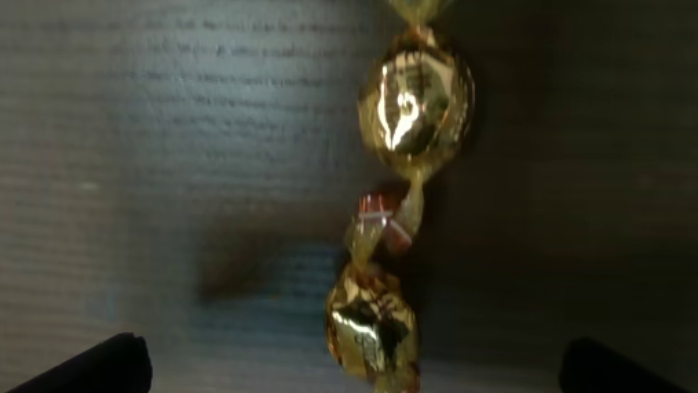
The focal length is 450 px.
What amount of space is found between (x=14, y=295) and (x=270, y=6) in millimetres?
99

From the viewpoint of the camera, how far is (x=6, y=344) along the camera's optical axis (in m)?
0.12

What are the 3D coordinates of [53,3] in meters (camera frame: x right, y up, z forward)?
(-0.063, 0.041, 0.097)

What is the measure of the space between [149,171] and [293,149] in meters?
0.03

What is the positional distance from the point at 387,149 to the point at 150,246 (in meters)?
0.06

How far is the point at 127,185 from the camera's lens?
4.22 inches

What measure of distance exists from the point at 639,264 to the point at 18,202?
5.81 inches

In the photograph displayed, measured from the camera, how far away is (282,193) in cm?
10.4

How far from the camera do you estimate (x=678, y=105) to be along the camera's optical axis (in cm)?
9.1

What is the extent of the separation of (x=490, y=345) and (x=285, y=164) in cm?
6.6

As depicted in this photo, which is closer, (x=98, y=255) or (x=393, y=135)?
(x=393, y=135)

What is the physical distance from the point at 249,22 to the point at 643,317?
0.11m

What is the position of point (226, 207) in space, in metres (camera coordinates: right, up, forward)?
(-0.028, -0.003, 0.106)

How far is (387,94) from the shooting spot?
0.08 metres

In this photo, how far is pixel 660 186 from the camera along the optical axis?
0.10m

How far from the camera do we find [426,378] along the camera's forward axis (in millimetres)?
114

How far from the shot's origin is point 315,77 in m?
0.10

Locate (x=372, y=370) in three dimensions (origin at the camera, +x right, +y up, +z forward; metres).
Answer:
(0.005, -0.038, 0.098)

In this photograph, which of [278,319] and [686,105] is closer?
[686,105]

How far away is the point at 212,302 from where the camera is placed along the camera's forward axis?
0.373ft
